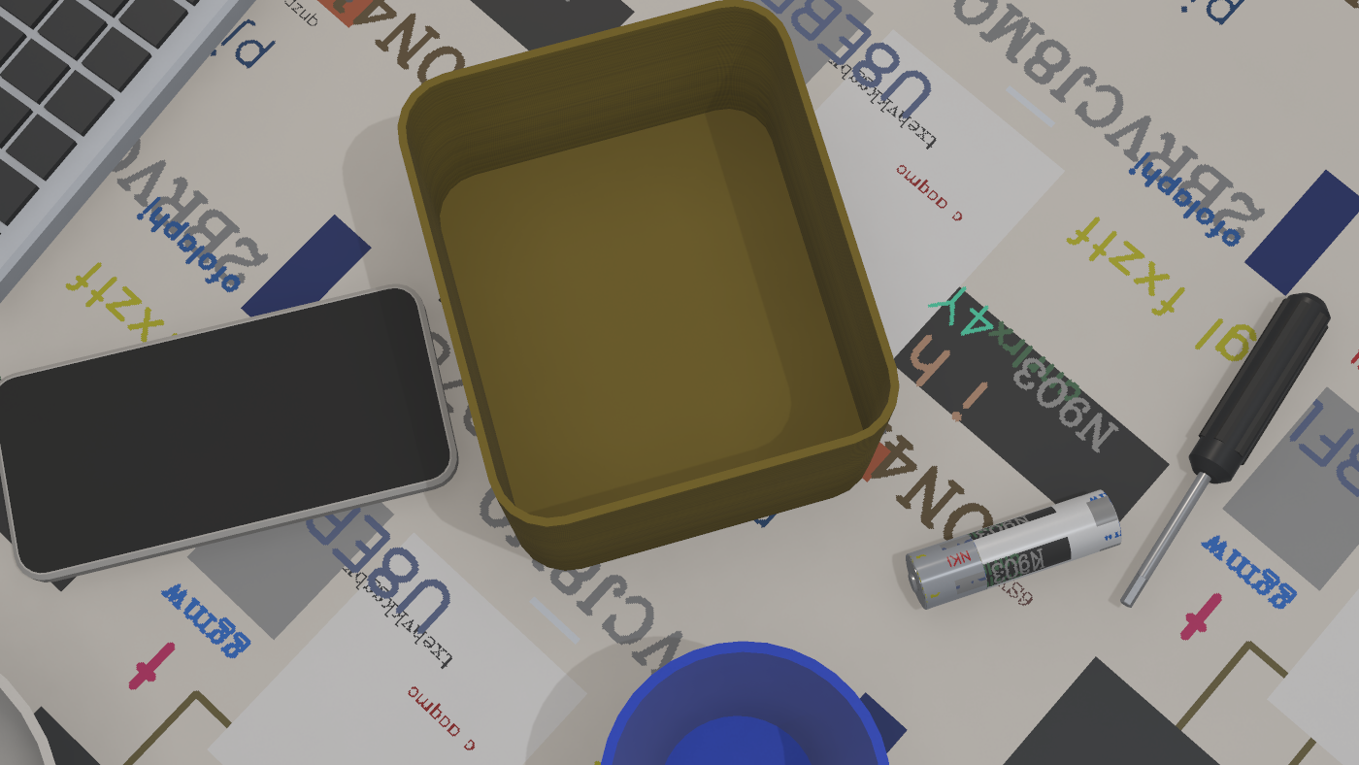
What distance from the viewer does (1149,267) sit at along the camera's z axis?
641mm

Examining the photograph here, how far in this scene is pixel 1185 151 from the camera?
2.135 feet

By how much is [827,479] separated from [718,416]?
0.054m

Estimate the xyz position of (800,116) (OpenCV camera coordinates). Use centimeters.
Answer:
(3.6, -7.9, 57.8)

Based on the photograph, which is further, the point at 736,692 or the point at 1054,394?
the point at 1054,394

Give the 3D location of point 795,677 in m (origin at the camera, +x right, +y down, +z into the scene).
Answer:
(0.032, 0.082, 0.546)

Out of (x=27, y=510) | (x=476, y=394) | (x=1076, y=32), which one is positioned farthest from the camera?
(x=1076, y=32)

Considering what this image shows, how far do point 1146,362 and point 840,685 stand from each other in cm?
17.3

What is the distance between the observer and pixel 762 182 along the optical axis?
646 millimetres

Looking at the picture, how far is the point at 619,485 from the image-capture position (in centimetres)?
62.1

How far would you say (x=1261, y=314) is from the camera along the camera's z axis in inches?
25.09

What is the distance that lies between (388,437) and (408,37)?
141mm

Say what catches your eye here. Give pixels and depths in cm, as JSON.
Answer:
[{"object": "battery", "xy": [1013, 548], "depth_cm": 60.1}, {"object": "bin", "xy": [648, 282], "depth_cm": 63.7}]

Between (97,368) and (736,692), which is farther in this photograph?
(97,368)

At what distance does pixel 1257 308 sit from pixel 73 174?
15.30 inches

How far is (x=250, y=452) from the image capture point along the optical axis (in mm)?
619

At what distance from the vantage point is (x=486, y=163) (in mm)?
640

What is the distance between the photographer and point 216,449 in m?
0.619
